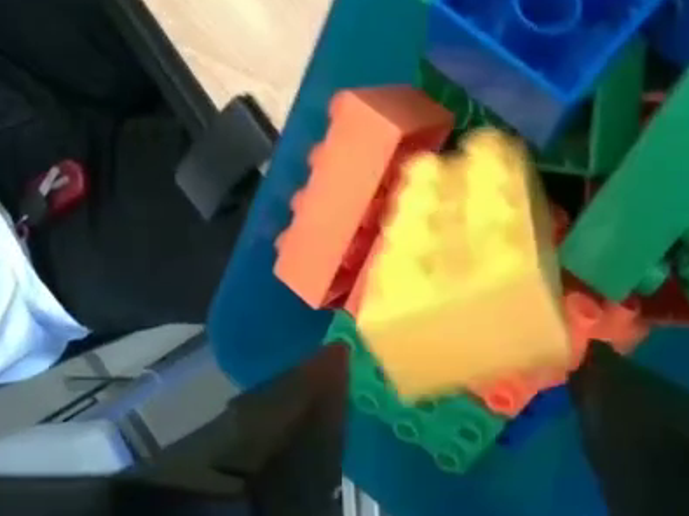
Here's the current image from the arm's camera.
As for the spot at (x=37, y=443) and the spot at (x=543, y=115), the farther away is the spot at (x=37, y=443).
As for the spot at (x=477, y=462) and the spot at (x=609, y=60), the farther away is the spot at (x=477, y=462).
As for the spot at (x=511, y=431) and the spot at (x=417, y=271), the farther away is the spot at (x=511, y=431).
